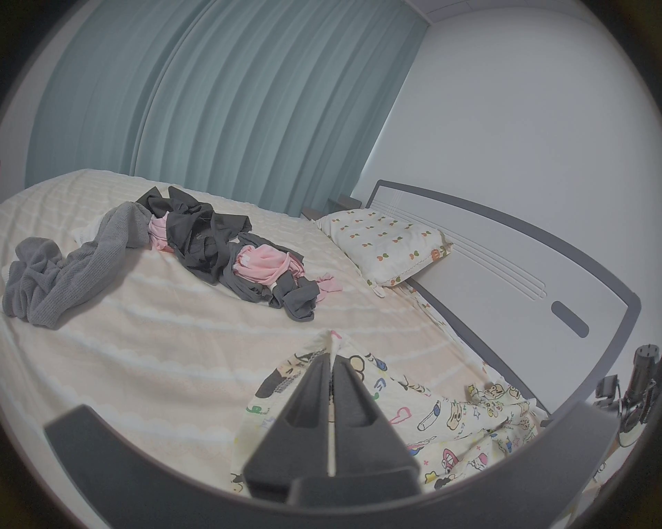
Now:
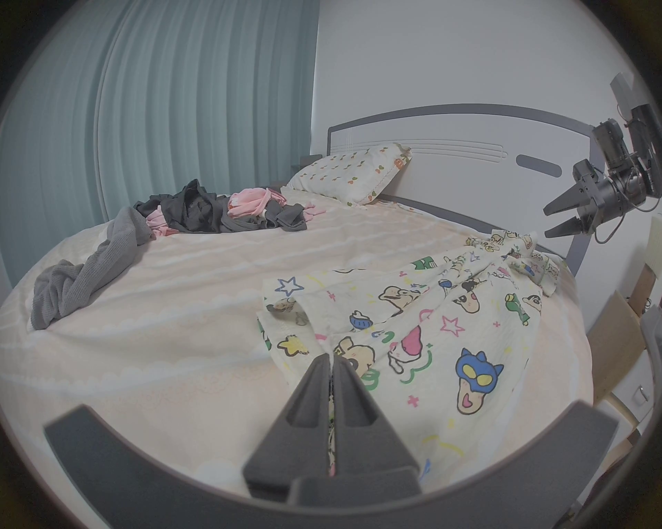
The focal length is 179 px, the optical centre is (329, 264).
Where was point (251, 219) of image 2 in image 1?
[256, 288]
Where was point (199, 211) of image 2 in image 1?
[202, 249]
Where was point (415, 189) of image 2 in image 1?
[440, 285]
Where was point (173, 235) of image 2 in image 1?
[169, 256]
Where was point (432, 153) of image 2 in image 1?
[473, 259]
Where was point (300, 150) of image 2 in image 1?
[343, 187]
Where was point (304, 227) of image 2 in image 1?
[310, 318]
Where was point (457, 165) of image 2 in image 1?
[492, 283]
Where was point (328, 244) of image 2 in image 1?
hidden
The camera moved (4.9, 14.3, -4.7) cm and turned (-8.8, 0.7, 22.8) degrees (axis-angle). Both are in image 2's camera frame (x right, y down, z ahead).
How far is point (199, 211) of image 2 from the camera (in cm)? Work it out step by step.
Match in image 1: (202, 249)
Lens distortion: too large to triangulate
Depth ≈ 33.4 cm
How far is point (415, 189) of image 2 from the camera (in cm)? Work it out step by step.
Match in image 1: (440, 285)
Lens distortion: too large to triangulate
Depth ≈ 71.2 cm
